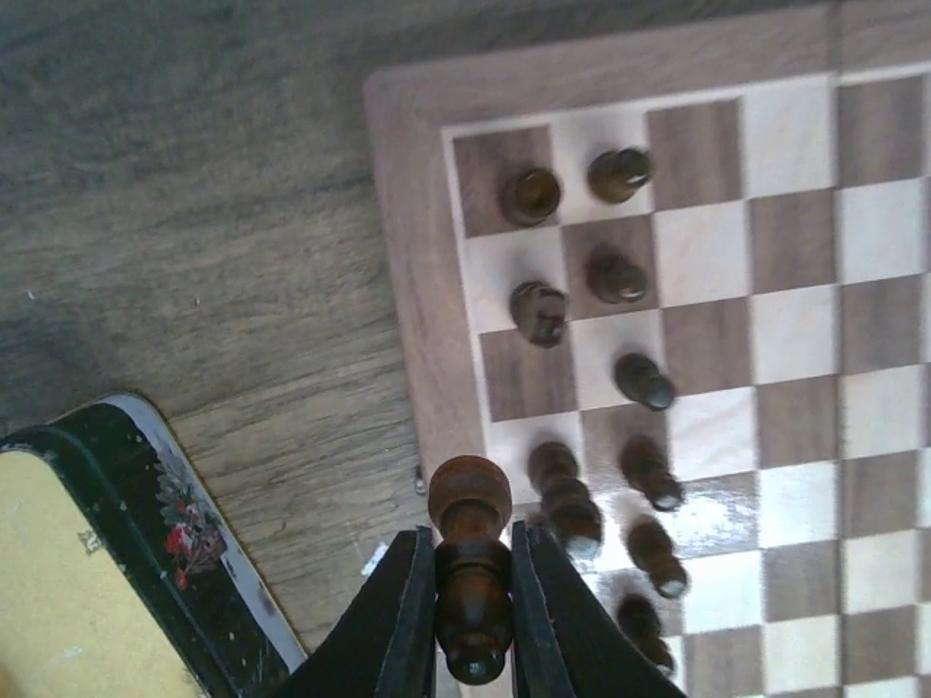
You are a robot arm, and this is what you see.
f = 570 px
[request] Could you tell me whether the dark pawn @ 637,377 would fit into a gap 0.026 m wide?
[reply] yes
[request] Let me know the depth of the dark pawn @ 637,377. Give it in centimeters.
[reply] 17.4 cm
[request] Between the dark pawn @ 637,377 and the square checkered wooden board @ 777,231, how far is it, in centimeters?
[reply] 6.7 cm
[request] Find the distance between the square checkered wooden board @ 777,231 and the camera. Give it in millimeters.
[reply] 181 mm
